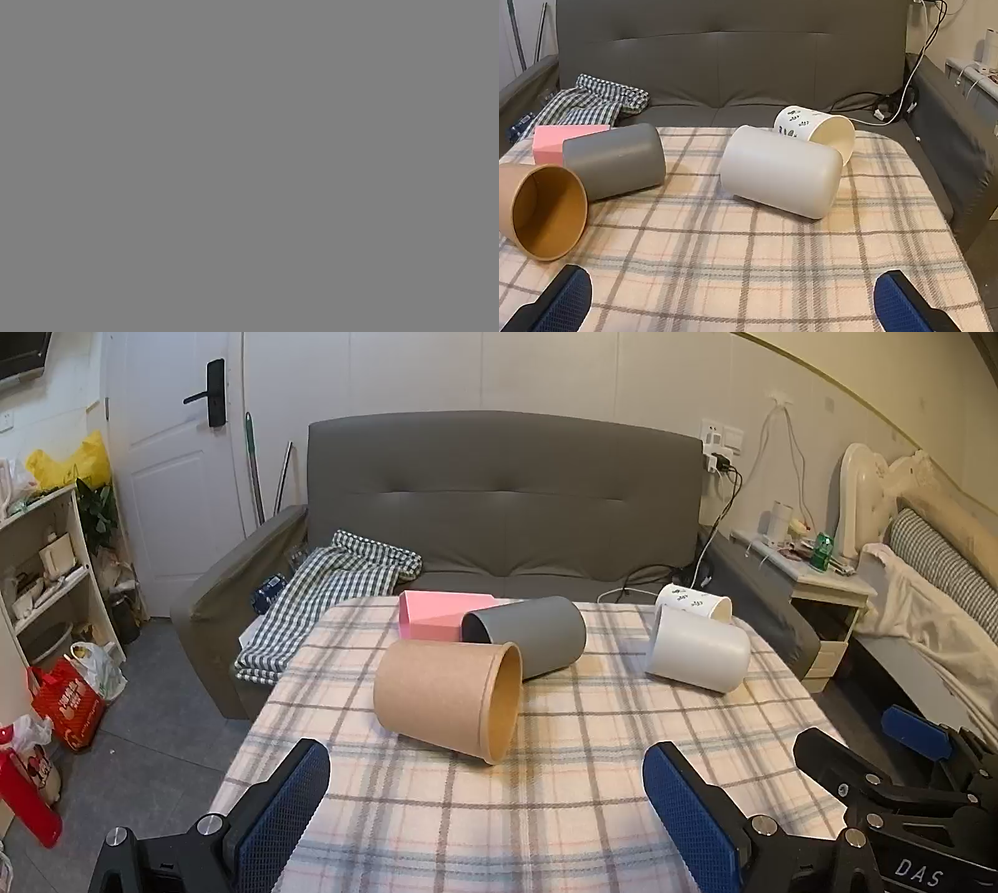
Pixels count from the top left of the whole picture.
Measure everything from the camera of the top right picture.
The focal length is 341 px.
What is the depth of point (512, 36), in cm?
114.2
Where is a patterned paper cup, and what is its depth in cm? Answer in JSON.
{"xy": [815, 131], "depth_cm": 34.4}
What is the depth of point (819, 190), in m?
0.29
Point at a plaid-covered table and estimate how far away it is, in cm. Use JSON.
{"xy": [735, 298], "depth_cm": 25.0}
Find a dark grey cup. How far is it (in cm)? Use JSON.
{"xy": [616, 160], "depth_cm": 32.5}
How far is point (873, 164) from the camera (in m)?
0.40
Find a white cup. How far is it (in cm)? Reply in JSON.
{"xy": [781, 171], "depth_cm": 29.8}
